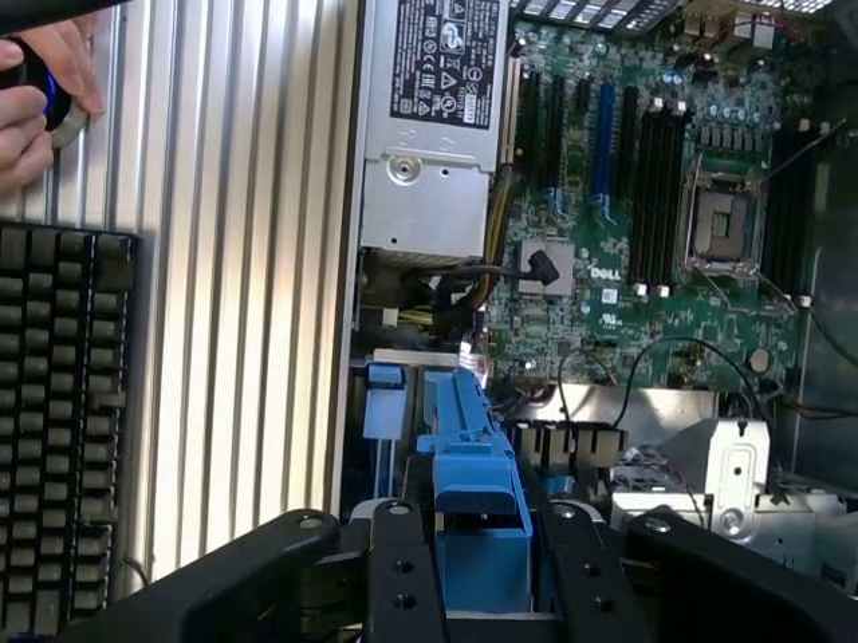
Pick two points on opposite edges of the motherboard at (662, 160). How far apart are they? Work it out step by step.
True size: about 26.2 cm
Endpoints: (641, 350), (676, 37)
Apparent size = sqrt((676 - 641)^2 + (350 - 37)^2) = 315 px
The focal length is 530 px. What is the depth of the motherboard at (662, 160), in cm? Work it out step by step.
Distance from the camera = focal length * true size / apparent size = 530 * 26.2 / 315 = 44.1 cm
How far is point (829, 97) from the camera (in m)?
0.453
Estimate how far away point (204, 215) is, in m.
0.410
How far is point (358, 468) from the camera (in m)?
0.316
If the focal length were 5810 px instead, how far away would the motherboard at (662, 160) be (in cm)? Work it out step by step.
Distance from the camera = focal length * true size / apparent size = 5810 * 26.2 / 315 = 483.2 cm
